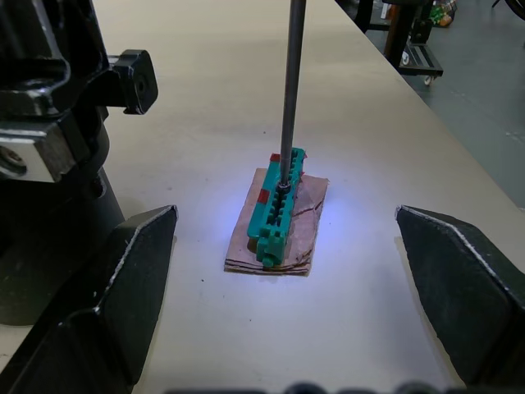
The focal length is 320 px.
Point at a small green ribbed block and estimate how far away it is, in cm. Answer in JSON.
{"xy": [268, 227], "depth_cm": 9.6}
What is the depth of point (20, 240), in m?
0.068
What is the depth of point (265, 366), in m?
0.080
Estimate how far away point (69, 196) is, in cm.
7.0
